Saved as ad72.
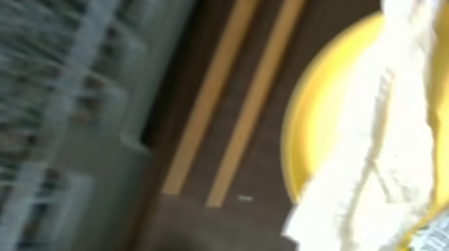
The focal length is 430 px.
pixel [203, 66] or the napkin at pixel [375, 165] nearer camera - The napkin at pixel [375, 165]
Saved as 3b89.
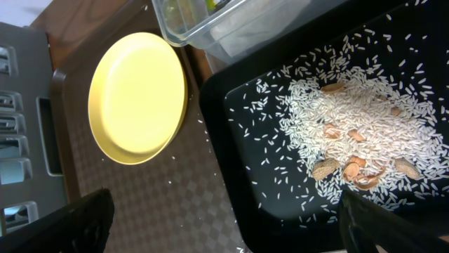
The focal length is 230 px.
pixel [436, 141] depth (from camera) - 18 cm
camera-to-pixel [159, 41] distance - 30 cm
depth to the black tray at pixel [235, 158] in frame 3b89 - 26 cm
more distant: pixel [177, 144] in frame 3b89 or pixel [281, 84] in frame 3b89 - Pixel [177, 144] in frame 3b89
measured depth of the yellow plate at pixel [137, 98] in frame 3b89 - 33 cm
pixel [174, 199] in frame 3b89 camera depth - 30 cm
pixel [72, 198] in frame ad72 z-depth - 32 cm
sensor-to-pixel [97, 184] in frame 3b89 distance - 37 cm
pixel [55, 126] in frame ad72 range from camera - 30 cm
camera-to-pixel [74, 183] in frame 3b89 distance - 39 cm
